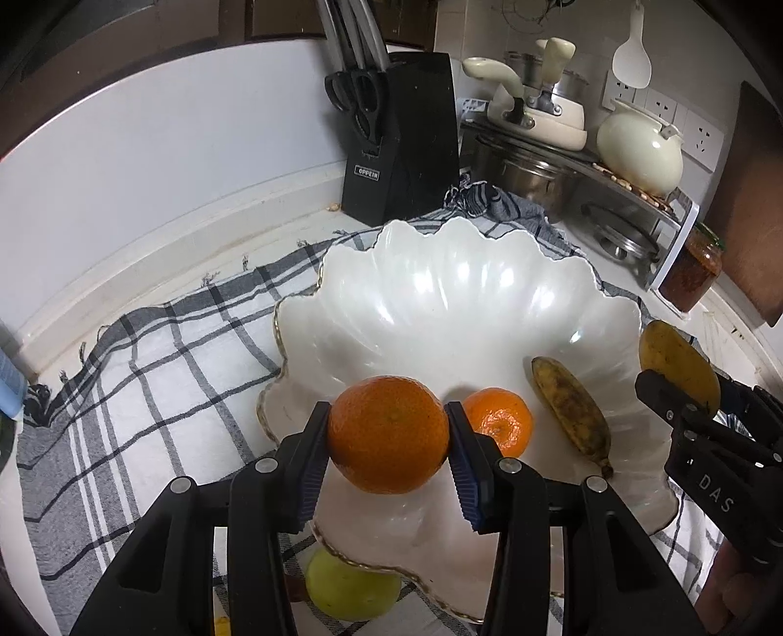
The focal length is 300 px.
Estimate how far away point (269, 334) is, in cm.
24.0
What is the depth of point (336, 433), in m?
0.10
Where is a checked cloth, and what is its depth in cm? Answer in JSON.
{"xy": [159, 405], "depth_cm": 18.6}
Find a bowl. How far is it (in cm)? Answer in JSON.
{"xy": [455, 310], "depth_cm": 25.4}
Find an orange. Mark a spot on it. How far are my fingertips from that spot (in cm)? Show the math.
Where the fingertips would meet: pixel (387, 411), depth ≈ 13.1 cm
Orange: pixel (387, 433), depth ≈ 9.2 cm
Forward = object depth - fingertip depth = 9.2 - 13.1 = -3.9 cm
Right of the fingertips ≈ 0.0 cm
Down from the fingertips ≈ -0.3 cm
Total distance = √(forward² + right² + down²) = √((-3.9)² + 0.0² + (-0.3)²) = 3.9 cm
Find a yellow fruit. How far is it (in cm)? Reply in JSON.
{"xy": [577, 414], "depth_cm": 16.9}
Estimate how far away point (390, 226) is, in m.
0.23
